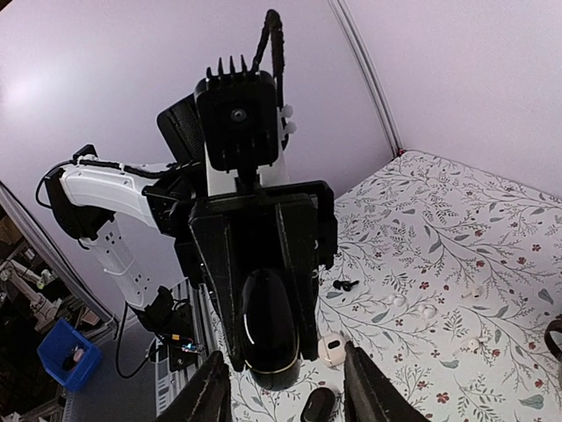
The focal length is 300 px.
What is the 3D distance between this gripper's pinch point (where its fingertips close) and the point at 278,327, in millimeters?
14

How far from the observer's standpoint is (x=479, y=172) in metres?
0.591

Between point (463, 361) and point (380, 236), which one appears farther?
point (380, 236)

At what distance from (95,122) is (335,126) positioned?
24.86 inches

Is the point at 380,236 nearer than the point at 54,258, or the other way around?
the point at 380,236

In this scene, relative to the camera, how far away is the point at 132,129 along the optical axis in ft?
2.104

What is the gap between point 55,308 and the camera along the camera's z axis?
3.603ft

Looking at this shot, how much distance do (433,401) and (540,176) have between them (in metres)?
0.464

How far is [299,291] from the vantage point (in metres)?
0.125

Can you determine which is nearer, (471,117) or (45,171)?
(471,117)

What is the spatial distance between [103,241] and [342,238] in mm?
483

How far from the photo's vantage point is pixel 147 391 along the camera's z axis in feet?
1.690

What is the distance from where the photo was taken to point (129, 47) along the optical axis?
571mm

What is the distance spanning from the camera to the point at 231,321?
11.7 cm

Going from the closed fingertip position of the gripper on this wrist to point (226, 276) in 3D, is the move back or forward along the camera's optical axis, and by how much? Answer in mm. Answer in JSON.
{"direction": "forward", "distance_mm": 38}

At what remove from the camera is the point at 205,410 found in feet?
0.216

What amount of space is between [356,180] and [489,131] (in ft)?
1.449

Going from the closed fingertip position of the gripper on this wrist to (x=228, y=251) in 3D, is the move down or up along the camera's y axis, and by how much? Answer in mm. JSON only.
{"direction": "up", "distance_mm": 32}

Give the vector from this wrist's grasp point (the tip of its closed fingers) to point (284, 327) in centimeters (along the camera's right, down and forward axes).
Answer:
(-0.1, -0.9, 1.2)

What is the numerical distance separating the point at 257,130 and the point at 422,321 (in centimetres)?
40.6

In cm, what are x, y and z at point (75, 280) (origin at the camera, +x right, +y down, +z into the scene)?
(-58.6, 20.4, 69.8)

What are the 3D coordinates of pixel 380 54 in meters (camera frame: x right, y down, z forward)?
(0.261, -0.408, 0.694)

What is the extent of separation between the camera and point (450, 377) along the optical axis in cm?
30.7

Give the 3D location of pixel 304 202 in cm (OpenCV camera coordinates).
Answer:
(1.2, -0.4, 16.1)

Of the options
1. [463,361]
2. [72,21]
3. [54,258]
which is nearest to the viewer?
[463,361]

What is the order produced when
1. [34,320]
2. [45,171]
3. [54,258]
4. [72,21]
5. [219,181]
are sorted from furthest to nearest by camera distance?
[34,320] → [54,258] → [45,171] → [72,21] → [219,181]

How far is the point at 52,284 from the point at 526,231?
5.593ft
